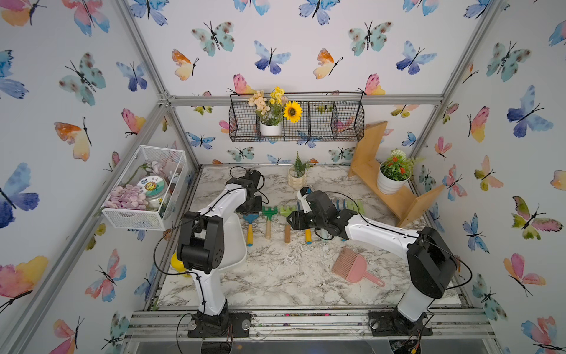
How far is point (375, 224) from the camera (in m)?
0.569
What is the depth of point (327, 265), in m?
0.889
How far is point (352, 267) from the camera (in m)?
0.875
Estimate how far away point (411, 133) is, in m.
1.112
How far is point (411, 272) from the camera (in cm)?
48.5
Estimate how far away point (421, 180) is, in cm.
116.8
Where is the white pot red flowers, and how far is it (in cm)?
(395, 171), 89.8 cm
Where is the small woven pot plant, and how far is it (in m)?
(297, 174), 1.127 m
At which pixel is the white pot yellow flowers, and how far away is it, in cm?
(271, 111), 88.5 cm
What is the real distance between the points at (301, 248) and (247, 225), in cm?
26.1
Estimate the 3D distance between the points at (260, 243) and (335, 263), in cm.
32.0
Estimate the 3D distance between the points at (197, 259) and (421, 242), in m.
0.513
